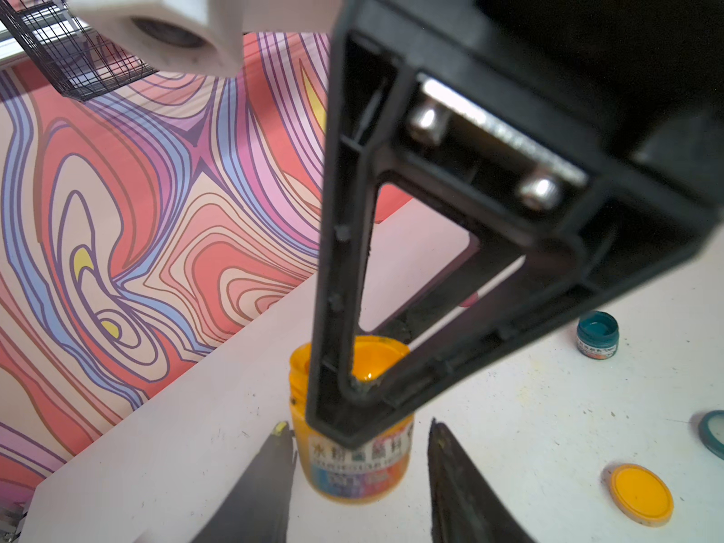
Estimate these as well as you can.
How far the fingers are from the orange paint jar at (356, 465) in meters?
Answer: 0.017 m
How do I reposition the tool tip sideways and up or down so it's aimed at the orange lid at (640, 493)?
Options: right 0.202 m; down 0.145 m | left 0.202 m; down 0.145 m | right 0.202 m; up 0.145 m | left 0.202 m; up 0.145 m
Answer: right 0.202 m; down 0.145 m
What is the remaining forward travel for the fingers to reach the orange lid at (640, 493)?
Options: 0.367 m | 0.203 m | 0.112 m | 0.062 m
Answer: 0.062 m
